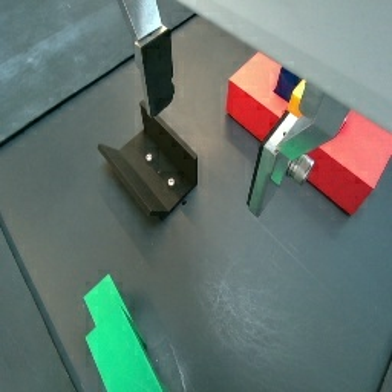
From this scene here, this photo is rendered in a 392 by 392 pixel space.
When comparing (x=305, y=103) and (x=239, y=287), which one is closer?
(x=305, y=103)

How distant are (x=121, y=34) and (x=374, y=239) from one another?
1.686ft

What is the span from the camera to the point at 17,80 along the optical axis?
0.403m

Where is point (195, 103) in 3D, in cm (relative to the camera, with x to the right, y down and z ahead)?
(0.7, -12.7, 43.8)

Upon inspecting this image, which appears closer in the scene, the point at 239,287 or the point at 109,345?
the point at 109,345

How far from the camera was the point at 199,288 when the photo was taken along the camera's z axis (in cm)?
29.5

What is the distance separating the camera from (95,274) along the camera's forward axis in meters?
0.303

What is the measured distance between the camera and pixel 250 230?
1.076ft

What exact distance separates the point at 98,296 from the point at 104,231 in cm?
9.5

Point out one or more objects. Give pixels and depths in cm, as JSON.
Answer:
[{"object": "fixture", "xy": [151, 169], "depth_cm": 36.5}]

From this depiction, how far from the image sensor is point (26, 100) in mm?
409

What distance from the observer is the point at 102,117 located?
42.5 centimetres

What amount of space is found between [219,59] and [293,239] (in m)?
0.322

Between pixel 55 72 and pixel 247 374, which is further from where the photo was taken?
pixel 55 72

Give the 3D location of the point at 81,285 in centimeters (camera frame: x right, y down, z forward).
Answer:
(-13.7, 8.4, 29.7)

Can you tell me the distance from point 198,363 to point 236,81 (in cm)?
30.6

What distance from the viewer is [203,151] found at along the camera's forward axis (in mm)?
389

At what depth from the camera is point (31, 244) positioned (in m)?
0.322
